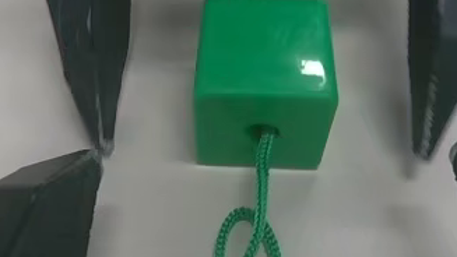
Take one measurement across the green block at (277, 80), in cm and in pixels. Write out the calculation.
True size ~ 2.8 cm
Opposite edges: (196, 78), (336, 83)
Size in pixels = sqrt((336 - 196)**2 + (83 - 78)**2) = 140 px
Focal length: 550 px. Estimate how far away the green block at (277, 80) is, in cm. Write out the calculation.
Depth = focal length * true size / size in pixels = 550 * 2.8 / 140 = 11.0 cm
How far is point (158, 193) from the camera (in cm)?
12.5
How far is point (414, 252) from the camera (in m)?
0.116
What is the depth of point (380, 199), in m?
0.124
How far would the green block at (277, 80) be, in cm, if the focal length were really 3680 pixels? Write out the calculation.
Depth = focal length * true size / size in pixels = 3680 * 2.8 / 140 = 73.6 cm
